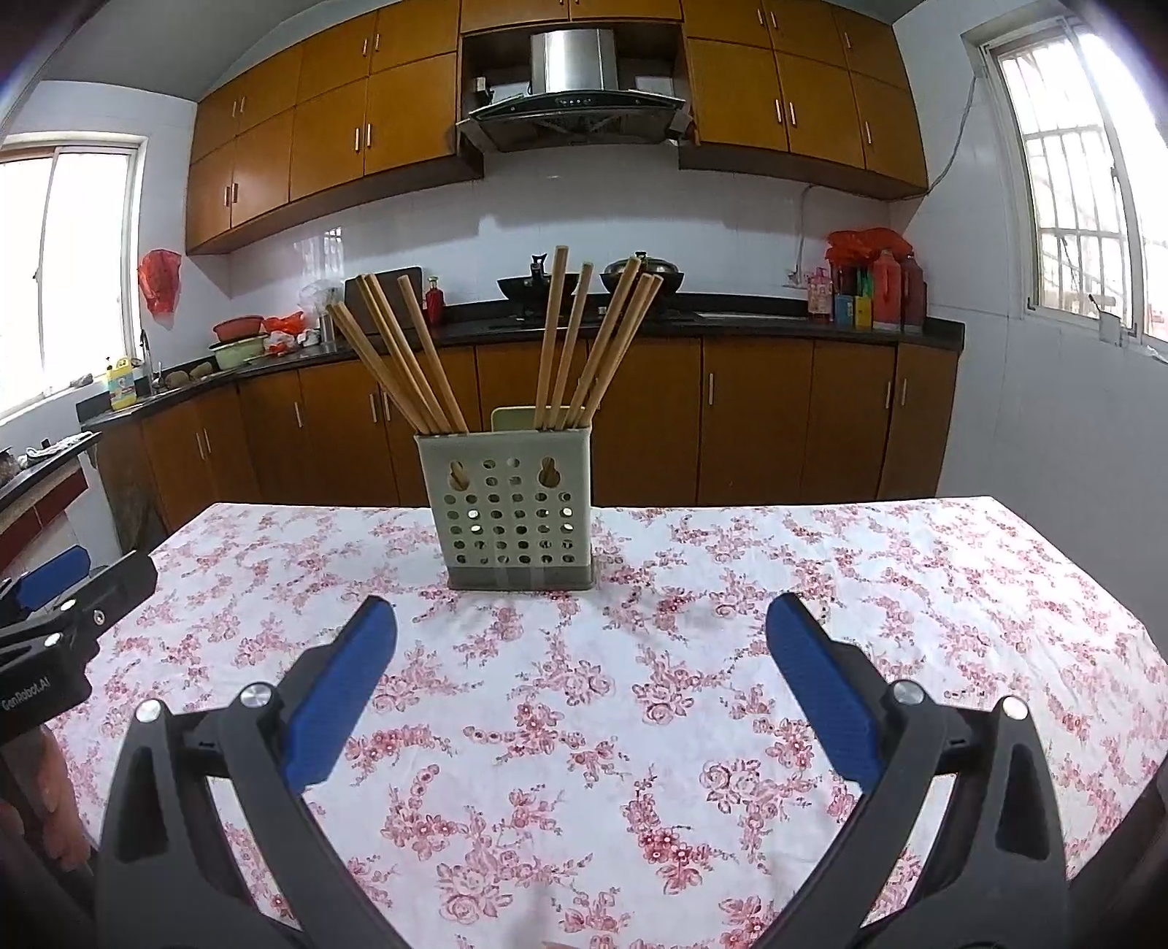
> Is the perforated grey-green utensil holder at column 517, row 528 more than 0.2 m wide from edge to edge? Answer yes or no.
no
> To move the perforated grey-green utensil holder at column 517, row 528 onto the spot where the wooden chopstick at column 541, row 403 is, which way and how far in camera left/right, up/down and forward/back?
right 0.024 m, up 0.093 m, back 0.051 m
